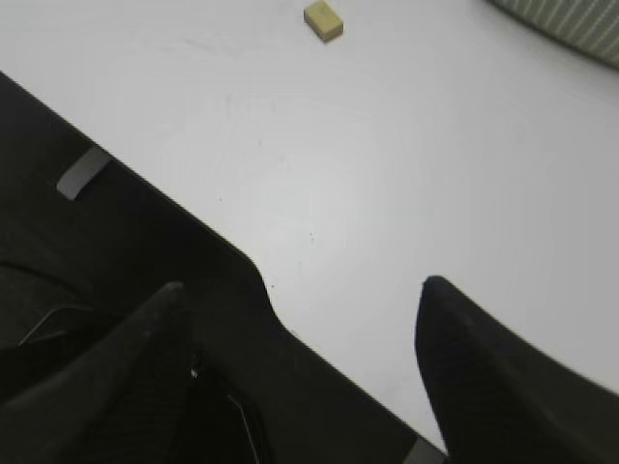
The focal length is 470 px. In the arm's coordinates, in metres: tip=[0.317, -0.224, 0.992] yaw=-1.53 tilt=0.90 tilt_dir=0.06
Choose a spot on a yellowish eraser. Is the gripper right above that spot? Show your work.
Yellowish eraser: pixel (319, 14)
Going straight down, the gripper lands at: (313, 439)
Error right in the picture: about 0.013 m
Error up in the picture: about 0.311 m
Picture right, in the arm's axes = (cos(yaw), sin(yaw)) = (cos(-1.53), sin(-1.53)) = (0.041, -0.999)
Picture up, in the arm's axes = (-sin(yaw), cos(yaw)) = (0.999, 0.041)
Move = error right * picture right + error up * picture up = 0.013 * (0.041, -0.999) + 0.311 * (0.999, 0.041) = (0.311, 0.000) m
Target = tip + move = (0.317, -0.224) + (0.311, 0.000) = (0.628, -0.224) m
Length of the move = sqrt(0.311^2 + 0.000^2) = 0.311 m
Lined up (within 0.02 m)? 0.311 >= 0.02, so no
